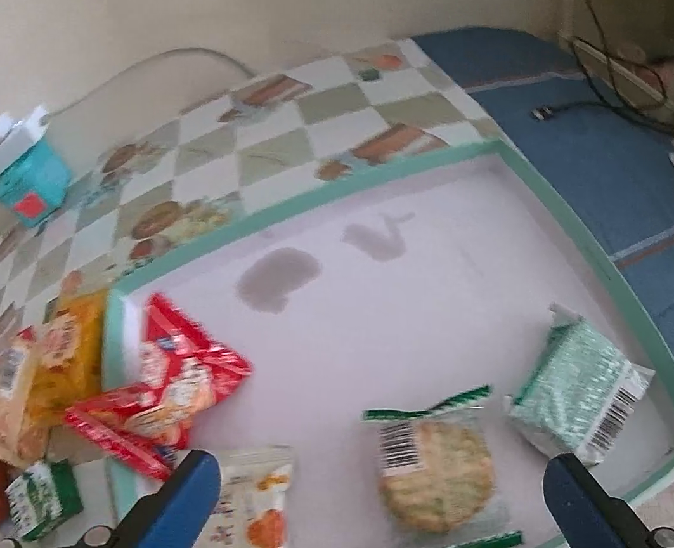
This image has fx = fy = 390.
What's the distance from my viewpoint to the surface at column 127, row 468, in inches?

6.9

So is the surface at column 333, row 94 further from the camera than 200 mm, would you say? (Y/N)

Y

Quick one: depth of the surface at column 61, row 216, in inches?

15.0

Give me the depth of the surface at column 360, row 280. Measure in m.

0.231

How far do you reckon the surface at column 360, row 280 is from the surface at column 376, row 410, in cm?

8.2

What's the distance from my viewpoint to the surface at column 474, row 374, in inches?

7.2

